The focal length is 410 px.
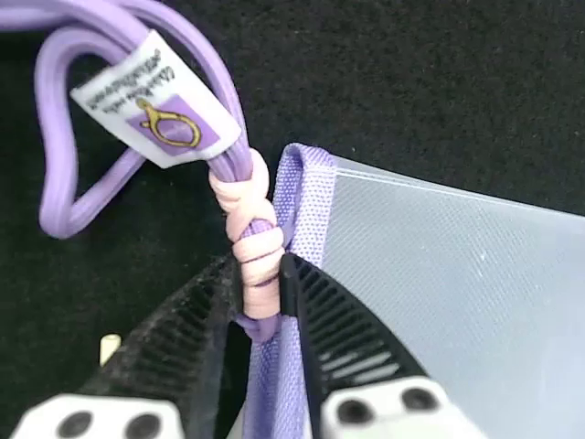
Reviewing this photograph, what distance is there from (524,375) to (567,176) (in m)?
0.097

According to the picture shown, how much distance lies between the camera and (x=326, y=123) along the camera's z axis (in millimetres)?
149

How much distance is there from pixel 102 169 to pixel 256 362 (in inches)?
3.19

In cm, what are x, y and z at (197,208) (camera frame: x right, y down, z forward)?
(-2.9, -0.2, 13.6)

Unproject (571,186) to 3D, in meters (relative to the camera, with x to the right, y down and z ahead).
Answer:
(0.134, -0.014, 0.197)

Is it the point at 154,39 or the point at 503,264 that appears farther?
the point at 503,264

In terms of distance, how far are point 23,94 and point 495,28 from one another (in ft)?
0.567

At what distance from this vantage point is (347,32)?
0.148 meters

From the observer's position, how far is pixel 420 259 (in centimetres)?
17.2

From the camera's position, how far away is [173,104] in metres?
0.097

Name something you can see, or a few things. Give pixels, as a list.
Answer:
- pink pull cord [254,261]

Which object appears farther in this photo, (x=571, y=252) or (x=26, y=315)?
(x=571, y=252)

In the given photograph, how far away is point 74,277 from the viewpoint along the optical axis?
0.126 m

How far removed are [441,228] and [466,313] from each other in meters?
0.042

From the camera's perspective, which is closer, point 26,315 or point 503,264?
point 26,315

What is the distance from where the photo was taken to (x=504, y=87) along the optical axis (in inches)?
6.89

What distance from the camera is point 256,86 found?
139 millimetres

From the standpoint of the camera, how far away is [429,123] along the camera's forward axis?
0.163 meters
